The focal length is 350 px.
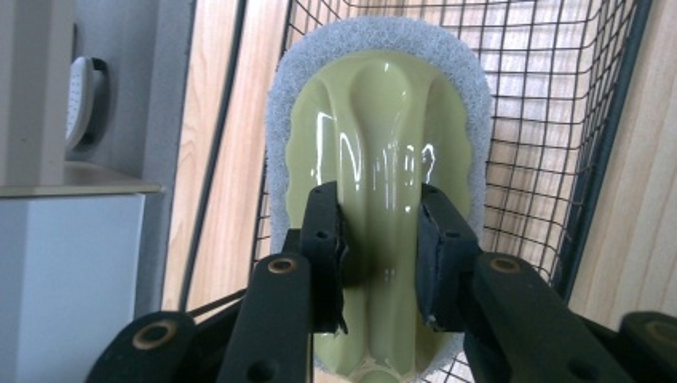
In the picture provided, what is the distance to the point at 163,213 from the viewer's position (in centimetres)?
129.2

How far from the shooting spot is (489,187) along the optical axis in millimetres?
207

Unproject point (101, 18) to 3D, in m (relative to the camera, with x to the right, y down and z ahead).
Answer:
(-1.048, -0.766, 1.516)

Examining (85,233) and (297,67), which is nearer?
(297,67)

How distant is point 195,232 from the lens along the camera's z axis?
1.129ft

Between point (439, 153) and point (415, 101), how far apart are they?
24 mm

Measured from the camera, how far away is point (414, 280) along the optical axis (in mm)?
91

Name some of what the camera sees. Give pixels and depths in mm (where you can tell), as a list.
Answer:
- scrubber [382,150]: 90 mm
- basket mesh [551,120]

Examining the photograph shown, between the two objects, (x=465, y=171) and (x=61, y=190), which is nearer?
(x=465, y=171)

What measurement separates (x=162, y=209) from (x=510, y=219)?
1322 mm

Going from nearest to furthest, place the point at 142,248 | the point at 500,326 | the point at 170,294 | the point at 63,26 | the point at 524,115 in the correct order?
the point at 500,326 → the point at 524,115 → the point at 170,294 → the point at 63,26 → the point at 142,248

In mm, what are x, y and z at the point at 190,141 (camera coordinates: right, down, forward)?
(-147, -50, 342)

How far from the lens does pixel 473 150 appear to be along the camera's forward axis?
0.113 meters

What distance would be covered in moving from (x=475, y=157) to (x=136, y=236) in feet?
4.476

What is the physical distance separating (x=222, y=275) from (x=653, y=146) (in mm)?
325

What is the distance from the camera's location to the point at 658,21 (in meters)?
0.166

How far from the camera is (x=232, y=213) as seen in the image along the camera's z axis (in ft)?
1.039

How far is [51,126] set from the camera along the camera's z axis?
39.44 inches
